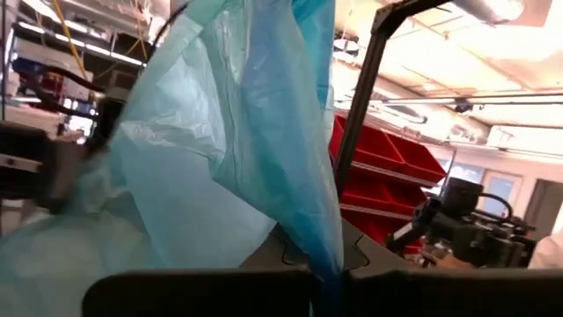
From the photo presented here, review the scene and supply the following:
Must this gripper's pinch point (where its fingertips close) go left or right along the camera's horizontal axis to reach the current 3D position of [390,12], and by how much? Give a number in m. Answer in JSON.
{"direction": "right", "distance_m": 0.242}

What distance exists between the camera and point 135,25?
362.7 centimetres

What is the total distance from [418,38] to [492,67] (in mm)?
1099

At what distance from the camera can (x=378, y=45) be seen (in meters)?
0.675

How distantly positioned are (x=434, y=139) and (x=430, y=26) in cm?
207.0

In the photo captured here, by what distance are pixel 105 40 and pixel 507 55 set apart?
496.7 centimetres

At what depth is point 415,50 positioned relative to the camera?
12.777 feet

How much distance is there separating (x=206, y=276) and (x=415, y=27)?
4103mm

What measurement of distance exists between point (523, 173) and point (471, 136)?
3.025 feet

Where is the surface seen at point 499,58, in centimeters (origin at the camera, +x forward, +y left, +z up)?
(355.7, -272.1, 129.7)

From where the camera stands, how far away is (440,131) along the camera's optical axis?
4860 millimetres

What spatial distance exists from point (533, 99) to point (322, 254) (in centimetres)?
521.3

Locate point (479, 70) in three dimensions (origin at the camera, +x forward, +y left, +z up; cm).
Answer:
(382.5, -266.1, 123.8)

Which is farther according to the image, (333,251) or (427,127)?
(427,127)

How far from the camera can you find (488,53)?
3.524m

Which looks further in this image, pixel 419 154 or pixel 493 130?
pixel 493 130

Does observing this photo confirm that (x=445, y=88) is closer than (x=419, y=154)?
No

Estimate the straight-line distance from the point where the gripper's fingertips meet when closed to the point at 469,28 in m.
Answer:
3.985

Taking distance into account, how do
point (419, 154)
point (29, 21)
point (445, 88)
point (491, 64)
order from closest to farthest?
1. point (419, 154)
2. point (29, 21)
3. point (491, 64)
4. point (445, 88)

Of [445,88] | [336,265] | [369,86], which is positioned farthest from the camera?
[445,88]

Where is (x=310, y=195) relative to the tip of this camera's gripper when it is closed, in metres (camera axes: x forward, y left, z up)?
(-0.028, 0.003, 0.010)

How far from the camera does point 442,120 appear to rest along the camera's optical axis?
4843 millimetres

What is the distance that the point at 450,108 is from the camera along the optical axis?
4.800 metres

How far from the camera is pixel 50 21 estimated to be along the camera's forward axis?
3.237 metres

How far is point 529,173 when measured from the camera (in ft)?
14.365

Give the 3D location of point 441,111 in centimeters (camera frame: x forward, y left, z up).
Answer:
(482.7, -268.5, 85.2)

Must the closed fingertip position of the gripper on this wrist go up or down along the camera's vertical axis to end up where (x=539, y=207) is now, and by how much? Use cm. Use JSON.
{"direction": "down", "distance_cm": 65.7}
